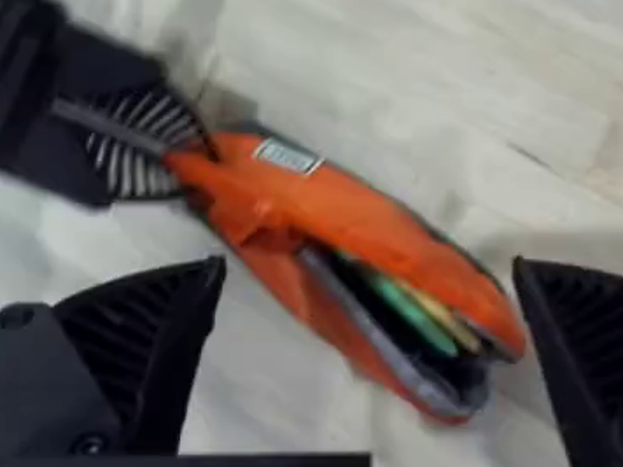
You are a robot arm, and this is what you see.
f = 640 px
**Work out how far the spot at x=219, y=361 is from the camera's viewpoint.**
43.6 centimeters.

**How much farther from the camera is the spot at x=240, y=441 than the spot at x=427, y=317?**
9.6 centimeters.

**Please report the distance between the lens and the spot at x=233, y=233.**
35.7 centimeters.

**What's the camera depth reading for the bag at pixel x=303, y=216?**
31.9 centimeters.

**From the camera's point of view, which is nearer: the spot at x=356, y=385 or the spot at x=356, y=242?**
The spot at x=356, y=242.

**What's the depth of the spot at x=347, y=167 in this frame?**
41.9 centimeters.

